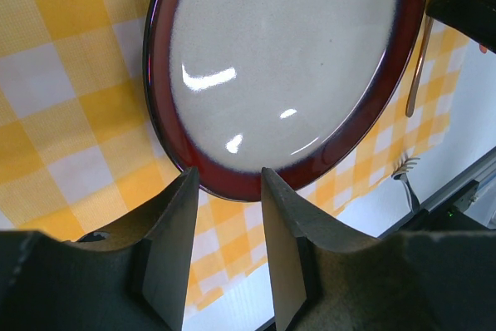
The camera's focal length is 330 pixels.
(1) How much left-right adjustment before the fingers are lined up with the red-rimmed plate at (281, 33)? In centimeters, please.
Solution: 2.9 centimeters to the right
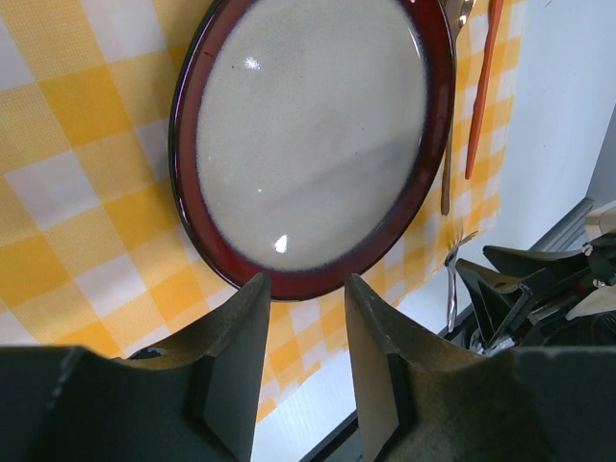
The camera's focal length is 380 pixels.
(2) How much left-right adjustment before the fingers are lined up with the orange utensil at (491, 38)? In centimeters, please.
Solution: 14.3 centimeters to the right
